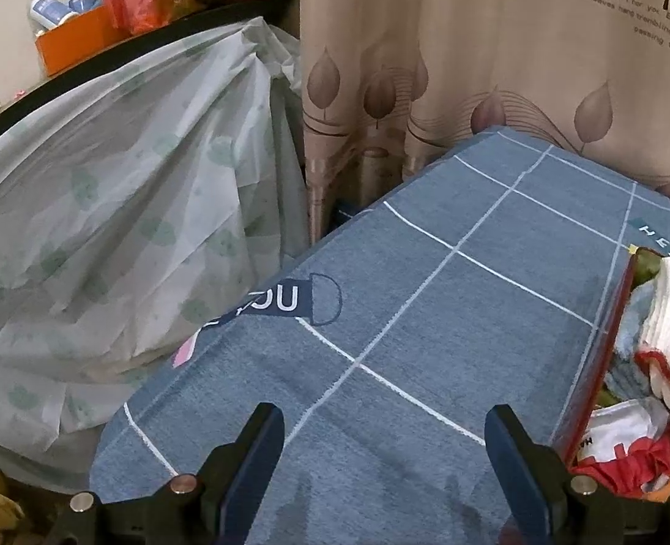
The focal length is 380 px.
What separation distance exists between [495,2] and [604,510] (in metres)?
0.520

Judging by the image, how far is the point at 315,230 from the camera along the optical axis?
2.294 ft

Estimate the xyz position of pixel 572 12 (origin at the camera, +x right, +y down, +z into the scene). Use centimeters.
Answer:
(26.5, -32.4, 30.2)

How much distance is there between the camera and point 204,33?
0.494 metres

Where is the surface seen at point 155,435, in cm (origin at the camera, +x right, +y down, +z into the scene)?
(-11.0, 9.2, 18.9)

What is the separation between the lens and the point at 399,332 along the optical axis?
0.235 m

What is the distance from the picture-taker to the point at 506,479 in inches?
3.19

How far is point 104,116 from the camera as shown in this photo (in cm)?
43.1

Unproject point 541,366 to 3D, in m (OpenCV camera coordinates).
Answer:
(0.130, 0.058, 0.206)

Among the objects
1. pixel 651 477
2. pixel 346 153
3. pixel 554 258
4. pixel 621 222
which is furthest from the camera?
pixel 346 153

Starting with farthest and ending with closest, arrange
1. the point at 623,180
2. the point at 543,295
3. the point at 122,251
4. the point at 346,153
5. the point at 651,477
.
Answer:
the point at 346,153, the point at 122,251, the point at 623,180, the point at 543,295, the point at 651,477

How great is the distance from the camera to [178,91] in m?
0.504

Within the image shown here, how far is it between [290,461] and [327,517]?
0.036 metres

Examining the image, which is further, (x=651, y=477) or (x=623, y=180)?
(x=623, y=180)

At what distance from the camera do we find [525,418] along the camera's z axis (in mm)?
183

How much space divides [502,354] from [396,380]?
0.071 metres

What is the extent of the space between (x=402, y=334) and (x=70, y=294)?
0.531m

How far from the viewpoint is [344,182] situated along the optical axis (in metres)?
0.672

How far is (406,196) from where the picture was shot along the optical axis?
32.3cm

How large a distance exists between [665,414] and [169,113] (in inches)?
26.10

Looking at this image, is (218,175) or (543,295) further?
(218,175)

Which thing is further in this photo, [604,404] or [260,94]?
[260,94]

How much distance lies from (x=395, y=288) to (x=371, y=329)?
39 millimetres
